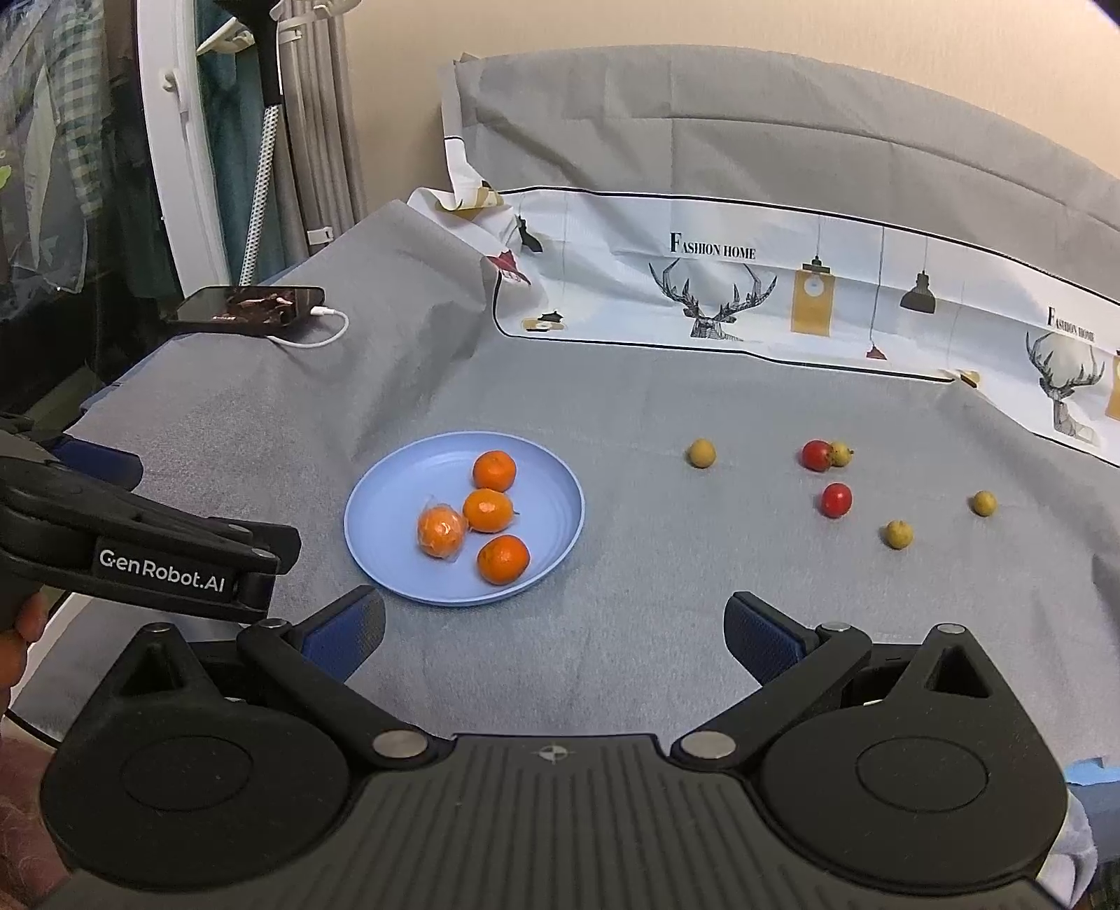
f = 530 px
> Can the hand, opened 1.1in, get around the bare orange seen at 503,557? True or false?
False.
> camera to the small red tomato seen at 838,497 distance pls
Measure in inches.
17.0in.
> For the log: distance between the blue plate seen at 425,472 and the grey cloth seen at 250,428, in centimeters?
16.9cm.
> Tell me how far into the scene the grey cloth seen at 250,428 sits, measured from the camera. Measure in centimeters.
36.5cm.
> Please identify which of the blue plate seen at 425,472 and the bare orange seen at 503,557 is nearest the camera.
The bare orange.
